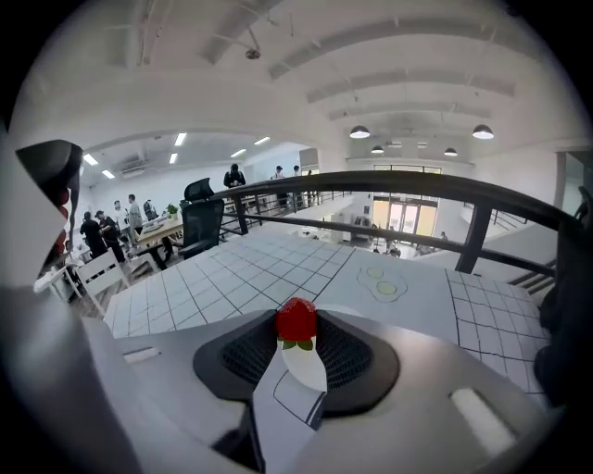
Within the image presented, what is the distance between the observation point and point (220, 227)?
42.24 inches

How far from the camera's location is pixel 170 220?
5.573ft

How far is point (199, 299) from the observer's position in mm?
302

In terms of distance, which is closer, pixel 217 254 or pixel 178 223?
pixel 217 254

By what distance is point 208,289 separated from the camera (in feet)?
1.112

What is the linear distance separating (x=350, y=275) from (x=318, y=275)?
8.6 centimetres

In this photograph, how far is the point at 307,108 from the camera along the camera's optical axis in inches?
128.23

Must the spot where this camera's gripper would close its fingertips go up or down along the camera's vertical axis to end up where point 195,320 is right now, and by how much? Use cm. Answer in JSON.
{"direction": "down", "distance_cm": 13.1}

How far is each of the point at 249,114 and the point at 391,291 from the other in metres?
3.463

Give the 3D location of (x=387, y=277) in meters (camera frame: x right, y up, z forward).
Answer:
(0.236, -0.102, 0.318)

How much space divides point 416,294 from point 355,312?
0.163 metres

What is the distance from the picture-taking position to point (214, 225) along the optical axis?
41.83 inches

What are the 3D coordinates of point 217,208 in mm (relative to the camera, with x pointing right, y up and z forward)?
(-665, 245, 1066)

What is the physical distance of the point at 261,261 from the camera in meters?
0.460

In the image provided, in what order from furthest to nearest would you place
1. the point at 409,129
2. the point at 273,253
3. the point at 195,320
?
1. the point at 409,129
2. the point at 273,253
3. the point at 195,320

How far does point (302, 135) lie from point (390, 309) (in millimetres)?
4471

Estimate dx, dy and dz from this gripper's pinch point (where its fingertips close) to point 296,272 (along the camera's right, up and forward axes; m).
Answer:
(0.008, -0.045, 0.280)

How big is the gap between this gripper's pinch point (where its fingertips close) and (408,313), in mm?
267

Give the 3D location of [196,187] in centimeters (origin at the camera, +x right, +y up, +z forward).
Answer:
(-87.8, 44.5, 103.7)

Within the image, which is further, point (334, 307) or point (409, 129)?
point (409, 129)

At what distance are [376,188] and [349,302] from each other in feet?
1.307

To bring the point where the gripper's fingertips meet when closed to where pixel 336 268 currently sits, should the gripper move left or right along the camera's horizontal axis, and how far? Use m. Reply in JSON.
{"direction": "right", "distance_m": 0.122}

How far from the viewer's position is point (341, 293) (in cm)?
29.3

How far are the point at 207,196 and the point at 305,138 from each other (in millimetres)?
3732

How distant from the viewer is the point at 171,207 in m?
1.708

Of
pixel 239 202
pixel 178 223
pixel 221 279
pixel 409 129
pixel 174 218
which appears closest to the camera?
pixel 221 279

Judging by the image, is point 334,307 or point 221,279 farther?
point 221,279
